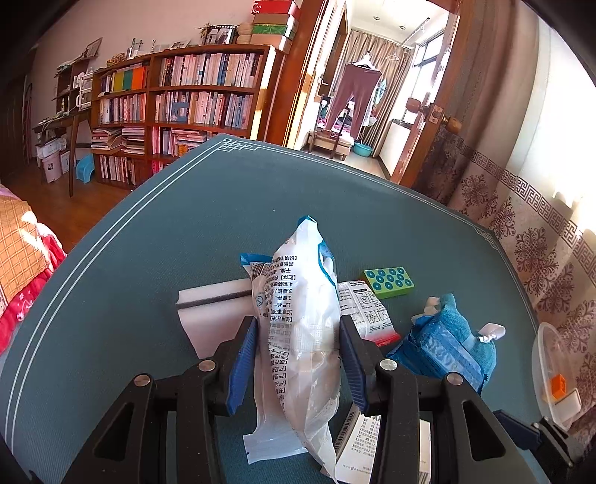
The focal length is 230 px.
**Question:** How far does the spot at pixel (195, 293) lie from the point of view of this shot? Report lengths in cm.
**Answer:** Estimated at 13.5 cm.

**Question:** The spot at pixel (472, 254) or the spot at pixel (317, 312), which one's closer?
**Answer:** The spot at pixel (317, 312) is closer to the camera.

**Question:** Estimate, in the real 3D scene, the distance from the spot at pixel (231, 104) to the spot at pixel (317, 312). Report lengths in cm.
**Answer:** Around 135.9 cm, point to point.

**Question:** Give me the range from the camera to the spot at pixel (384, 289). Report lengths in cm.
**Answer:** The spot at pixel (384, 289) sits about 21.9 cm away.

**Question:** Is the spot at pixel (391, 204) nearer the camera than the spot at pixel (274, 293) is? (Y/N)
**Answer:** N.

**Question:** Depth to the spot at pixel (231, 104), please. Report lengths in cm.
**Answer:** It's 103.1 cm away.

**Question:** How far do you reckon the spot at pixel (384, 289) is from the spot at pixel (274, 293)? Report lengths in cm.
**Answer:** I'd say 14.7 cm.

